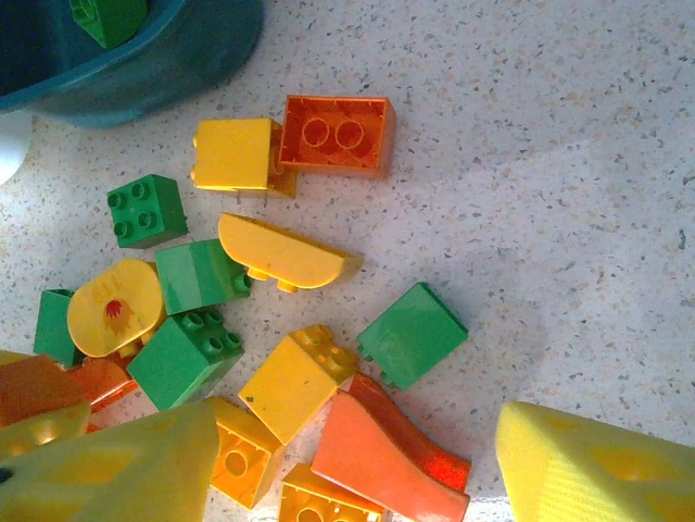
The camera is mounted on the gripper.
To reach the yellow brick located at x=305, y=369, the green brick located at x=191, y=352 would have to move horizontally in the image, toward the right.
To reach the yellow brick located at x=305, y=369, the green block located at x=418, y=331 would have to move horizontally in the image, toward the left.
